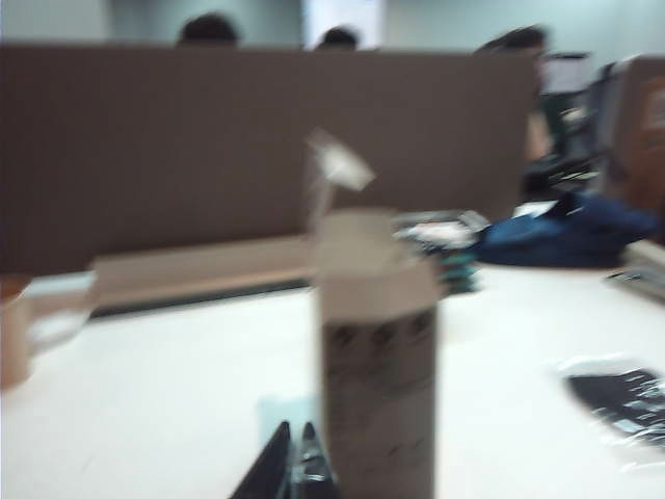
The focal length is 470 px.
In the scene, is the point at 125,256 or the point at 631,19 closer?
the point at 125,256

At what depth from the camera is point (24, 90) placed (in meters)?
0.620

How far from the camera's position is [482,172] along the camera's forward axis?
903 mm

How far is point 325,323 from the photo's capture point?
0.266 meters

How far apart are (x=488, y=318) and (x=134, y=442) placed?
435 millimetres

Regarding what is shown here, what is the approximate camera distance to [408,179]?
2.800ft

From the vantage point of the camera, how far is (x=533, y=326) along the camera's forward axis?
0.598 meters

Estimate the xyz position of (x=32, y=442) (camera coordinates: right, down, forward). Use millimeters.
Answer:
(-267, 166, 409)

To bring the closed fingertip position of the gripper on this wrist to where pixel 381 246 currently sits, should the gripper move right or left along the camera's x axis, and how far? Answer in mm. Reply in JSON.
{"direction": "right", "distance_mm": 43}

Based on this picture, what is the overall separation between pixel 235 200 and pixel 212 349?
287 millimetres

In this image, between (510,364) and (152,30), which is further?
(152,30)

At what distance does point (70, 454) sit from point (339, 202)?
1.792ft

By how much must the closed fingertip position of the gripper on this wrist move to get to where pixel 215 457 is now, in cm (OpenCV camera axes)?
(-9.4, 13.3, 29.6)

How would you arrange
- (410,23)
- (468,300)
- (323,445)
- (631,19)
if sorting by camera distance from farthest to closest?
(631,19) > (410,23) > (468,300) > (323,445)

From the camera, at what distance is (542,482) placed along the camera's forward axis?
362mm

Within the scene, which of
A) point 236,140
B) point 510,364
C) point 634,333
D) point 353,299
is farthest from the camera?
point 236,140

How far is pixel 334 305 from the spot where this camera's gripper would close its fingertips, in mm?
167

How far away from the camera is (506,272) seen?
2.536 ft

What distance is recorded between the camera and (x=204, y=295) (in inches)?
27.47

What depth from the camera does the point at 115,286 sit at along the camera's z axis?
70.2cm

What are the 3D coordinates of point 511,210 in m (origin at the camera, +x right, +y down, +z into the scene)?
(0.346, -0.082, 0.960)

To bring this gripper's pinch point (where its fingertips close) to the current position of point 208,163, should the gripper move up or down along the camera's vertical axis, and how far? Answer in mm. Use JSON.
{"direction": "up", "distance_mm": 172}

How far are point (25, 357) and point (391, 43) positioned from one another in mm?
4057

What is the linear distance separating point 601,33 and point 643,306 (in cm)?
467.5

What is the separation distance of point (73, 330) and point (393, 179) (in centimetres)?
54.5

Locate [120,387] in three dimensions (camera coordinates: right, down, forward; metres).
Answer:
(-0.227, 0.140, 0.486)

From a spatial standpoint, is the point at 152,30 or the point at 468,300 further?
the point at 152,30
